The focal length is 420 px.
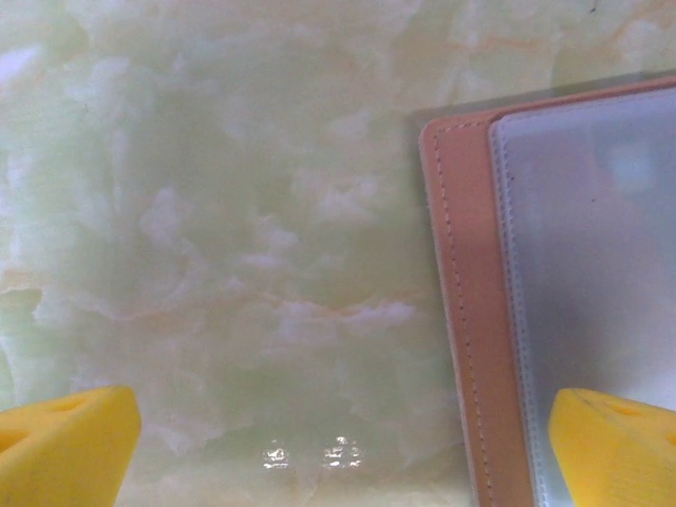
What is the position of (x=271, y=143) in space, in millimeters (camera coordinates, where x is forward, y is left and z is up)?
(108, 17, 29)

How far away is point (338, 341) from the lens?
10.8 centimetres

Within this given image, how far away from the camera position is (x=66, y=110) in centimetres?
11.3

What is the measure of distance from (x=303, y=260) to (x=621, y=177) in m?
0.08

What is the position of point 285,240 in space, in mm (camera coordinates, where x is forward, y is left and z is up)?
(109, 14, 3)

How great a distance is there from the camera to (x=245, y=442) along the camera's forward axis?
4.40 inches

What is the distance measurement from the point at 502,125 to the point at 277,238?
0.06 metres

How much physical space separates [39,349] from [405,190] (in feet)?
0.36

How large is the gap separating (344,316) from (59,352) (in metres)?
0.08

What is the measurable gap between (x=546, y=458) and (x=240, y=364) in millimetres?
82

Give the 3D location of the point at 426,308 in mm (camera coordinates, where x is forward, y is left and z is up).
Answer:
(106, -22, -14)

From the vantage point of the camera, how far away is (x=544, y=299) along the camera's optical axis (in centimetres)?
9.9

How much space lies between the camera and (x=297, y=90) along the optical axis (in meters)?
0.11

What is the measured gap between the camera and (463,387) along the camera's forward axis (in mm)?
105

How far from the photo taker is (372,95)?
0.345ft

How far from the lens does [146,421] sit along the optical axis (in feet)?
0.37

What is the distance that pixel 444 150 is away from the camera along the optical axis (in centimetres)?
10.1

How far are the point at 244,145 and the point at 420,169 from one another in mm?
46
